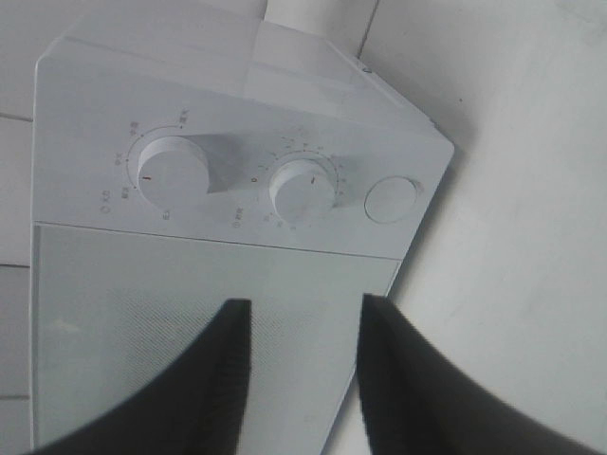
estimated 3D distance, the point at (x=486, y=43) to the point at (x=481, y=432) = 30.1 cm
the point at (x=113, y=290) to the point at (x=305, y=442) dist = 24.0 cm
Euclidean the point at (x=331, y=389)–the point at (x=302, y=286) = 12.0 cm
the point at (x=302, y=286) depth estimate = 33.2 cm
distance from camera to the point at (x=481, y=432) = 6.4 cm
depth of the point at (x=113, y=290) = 30.0 cm
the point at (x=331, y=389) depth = 39.9 cm
